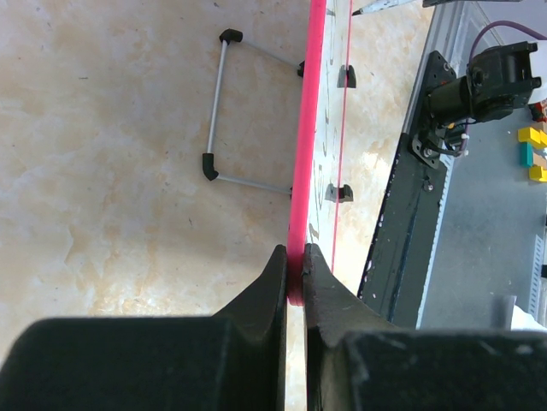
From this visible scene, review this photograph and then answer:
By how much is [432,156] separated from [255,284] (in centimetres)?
53.2

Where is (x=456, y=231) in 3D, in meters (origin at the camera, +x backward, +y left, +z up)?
(-0.588, -0.302, -0.043)

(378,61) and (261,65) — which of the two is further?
(378,61)

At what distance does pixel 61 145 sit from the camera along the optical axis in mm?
292

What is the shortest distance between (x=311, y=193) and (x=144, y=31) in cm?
27.8

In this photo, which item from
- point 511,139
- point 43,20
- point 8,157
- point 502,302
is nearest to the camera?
point 8,157

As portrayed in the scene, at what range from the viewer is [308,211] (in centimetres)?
13.3

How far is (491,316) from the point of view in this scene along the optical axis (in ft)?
2.058

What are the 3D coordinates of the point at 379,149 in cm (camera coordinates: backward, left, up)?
(-50.2, -14.8, 7.8)

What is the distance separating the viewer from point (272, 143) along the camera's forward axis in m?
0.401

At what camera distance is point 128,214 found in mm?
314

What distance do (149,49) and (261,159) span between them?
0.475 feet

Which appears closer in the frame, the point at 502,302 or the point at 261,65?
the point at 261,65

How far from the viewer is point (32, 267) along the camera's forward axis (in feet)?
0.899

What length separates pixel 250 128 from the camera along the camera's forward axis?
1.272 ft

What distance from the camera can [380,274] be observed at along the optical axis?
47.7 cm

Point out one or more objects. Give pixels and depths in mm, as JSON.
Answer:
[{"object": "table", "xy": [57, 170], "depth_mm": 289}, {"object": "whiteboard", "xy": [305, 128], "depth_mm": 139}]

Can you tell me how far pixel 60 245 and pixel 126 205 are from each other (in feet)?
0.182
